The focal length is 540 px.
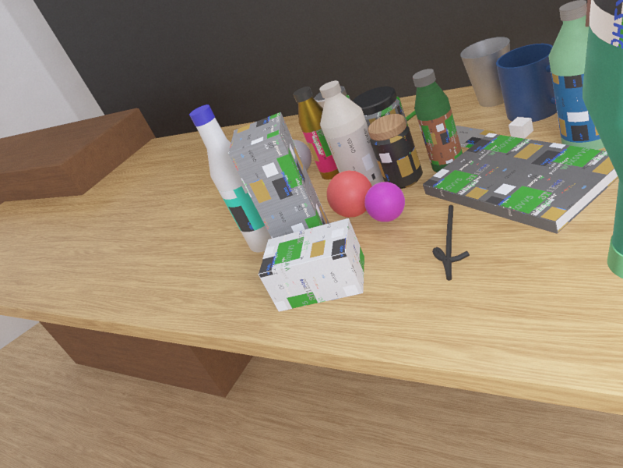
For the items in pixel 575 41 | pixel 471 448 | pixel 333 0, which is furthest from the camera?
pixel 471 448

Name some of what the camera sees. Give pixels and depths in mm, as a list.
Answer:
- cup [486,69]: 903 mm
- box [276,177]: 696 mm
- bottle [230,180]: 778 mm

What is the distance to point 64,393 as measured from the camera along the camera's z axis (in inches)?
87.24

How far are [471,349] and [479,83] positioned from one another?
1.806ft

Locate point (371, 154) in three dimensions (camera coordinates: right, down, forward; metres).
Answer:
(0.093, -0.123, 0.850)

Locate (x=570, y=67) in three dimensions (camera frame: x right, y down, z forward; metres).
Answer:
(0.323, -0.207, 0.679)

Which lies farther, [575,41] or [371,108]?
[371,108]

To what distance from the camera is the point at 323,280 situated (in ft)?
2.19

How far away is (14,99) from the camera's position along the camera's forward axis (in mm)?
2503

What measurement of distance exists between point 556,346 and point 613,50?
0.35 m

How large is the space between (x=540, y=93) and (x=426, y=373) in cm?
50.4

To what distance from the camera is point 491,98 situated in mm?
938

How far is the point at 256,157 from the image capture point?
681 millimetres

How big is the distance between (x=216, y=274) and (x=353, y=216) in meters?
0.23

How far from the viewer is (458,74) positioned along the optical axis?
49.48 inches

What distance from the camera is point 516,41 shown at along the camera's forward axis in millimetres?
1153

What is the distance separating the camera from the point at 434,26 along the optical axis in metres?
1.21

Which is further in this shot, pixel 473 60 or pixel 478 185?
pixel 473 60
